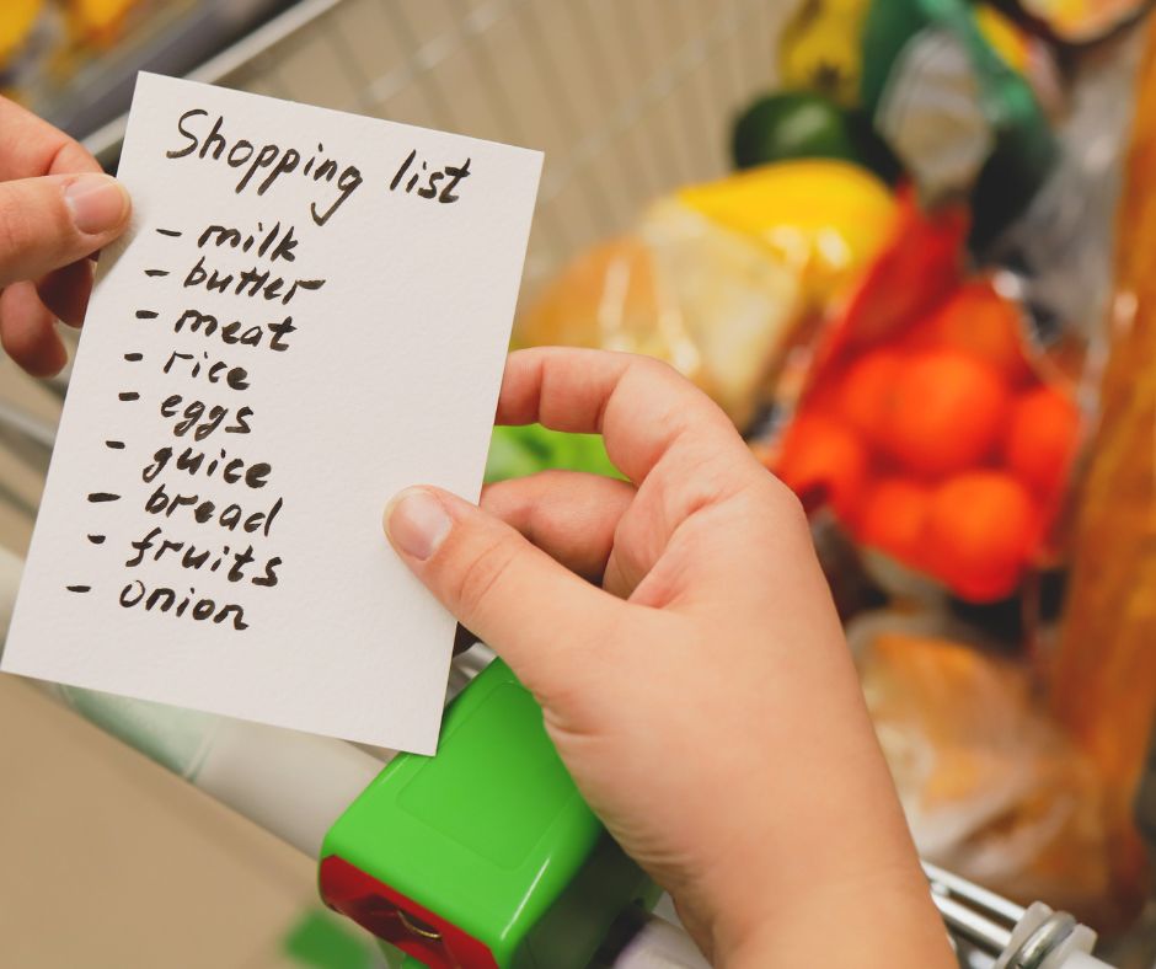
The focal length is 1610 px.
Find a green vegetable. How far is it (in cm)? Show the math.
Pixel: (807, 133)
Opposite edges: (734, 123), (887, 148)
Size in the image = sqrt((887 - 734)^2 + (148 - 123)^2) = 155 px
Physical size: about 7.9 cm
Distance from the camera = focal length * physical size / size in the image = 1610 * 7.9 / 155 = 82.1 cm
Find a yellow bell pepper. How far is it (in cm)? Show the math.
Pixel: (806, 217)
Opposite edges: (683, 189), (889, 236)
Size in the image = sqrt((889 - 683)^2 + (236 - 189)^2) = 211 px
Physical size: about 10.4 cm
Distance from the camera = focal length * physical size / size in the image = 1610 * 10.4 / 211 = 79.4 cm
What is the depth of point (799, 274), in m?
0.777
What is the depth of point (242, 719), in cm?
47.8
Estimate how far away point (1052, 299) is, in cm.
77.5
